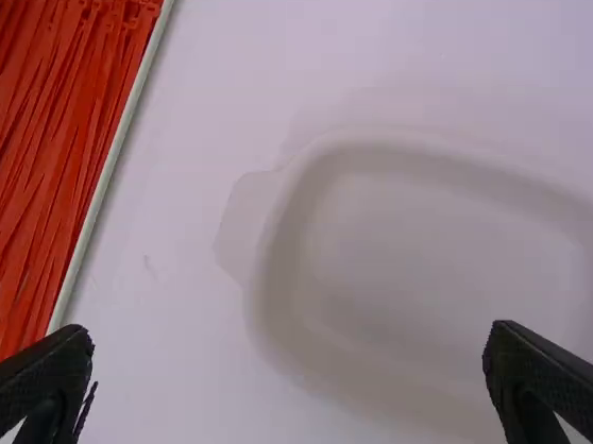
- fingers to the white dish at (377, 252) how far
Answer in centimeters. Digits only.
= 15.8
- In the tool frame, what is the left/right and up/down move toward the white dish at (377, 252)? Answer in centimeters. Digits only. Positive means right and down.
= 5.1, 6.5
